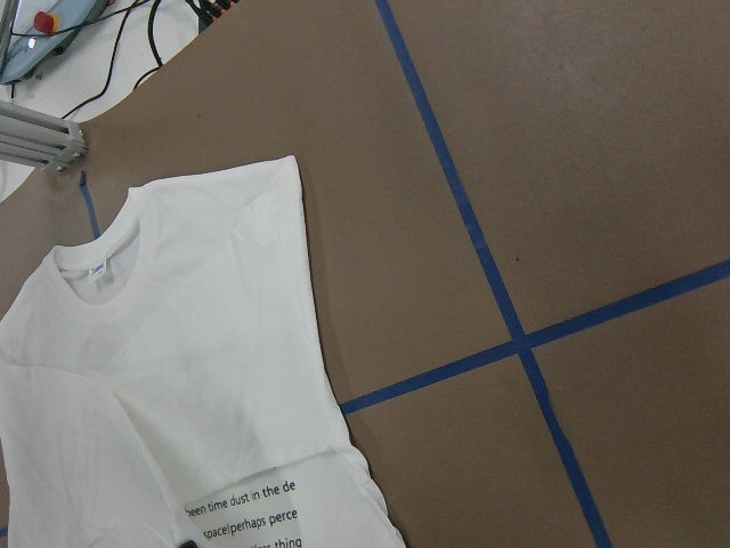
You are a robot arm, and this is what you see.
Operator: I want to know how far the point at (380, 196) is from the camera.
Robot: 436 mm.
Operator: Give me the range from the camera to the point at (199, 290).
Robot: 522 mm.
Operator: Of the point at (513, 523) and the point at (96, 309), which has the smaller depth?
Robot: The point at (513, 523).
Operator: Find out if the point at (286, 483) is farther than 200 mm from the camera
Yes or no?
Robot: Yes.
